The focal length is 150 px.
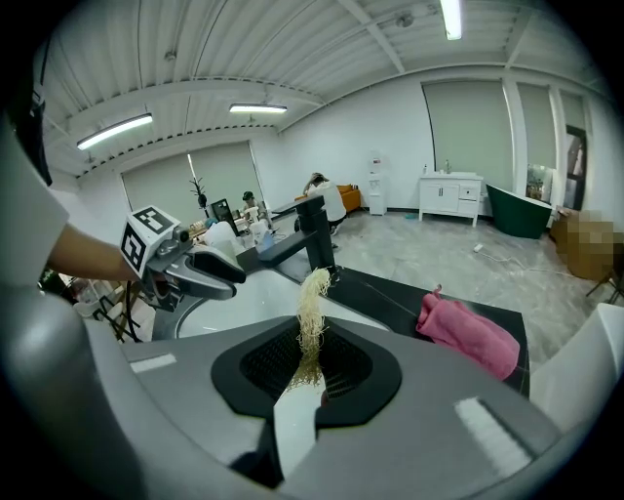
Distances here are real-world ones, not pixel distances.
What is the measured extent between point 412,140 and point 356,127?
1185mm

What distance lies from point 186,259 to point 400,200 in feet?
10.931

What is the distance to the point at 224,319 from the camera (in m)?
0.294

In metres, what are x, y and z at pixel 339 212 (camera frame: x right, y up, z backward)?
(0.411, 0.473, -2.187)

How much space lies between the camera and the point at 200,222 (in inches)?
124.61

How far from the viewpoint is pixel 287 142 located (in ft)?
12.866

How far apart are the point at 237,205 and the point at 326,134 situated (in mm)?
2973

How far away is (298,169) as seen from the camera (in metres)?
4.107

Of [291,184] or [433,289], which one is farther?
[291,184]

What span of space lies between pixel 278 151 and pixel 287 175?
2.605 feet

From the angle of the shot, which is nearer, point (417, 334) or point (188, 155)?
point (417, 334)

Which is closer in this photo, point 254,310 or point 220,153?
point 254,310

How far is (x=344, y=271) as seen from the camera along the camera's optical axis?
13.00 inches

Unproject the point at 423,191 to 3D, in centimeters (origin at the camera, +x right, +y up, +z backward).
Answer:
(180.9, 84.3, -200.5)

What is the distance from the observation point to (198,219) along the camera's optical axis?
3.152 m

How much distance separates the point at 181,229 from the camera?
18.8cm

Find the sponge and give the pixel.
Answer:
(312, 294)

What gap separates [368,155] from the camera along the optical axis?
2.611 metres
